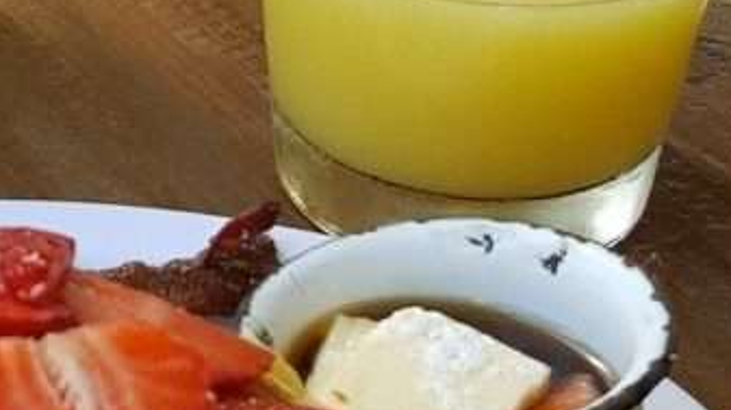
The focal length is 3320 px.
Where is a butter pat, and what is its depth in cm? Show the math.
Position in the image: (424, 374)
Edge pixels: (313, 361), (543, 389)
Size in the image = sqrt((543 - 313)^2 + (389 - 361)^2) = 232 px
True size: about 3.4 cm
Depth = focal length * true size / size in the image = 3320 * 3.4 / 232 = 48.7 cm
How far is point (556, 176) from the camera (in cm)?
60.8
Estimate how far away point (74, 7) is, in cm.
69.7
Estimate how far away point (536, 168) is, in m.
0.61
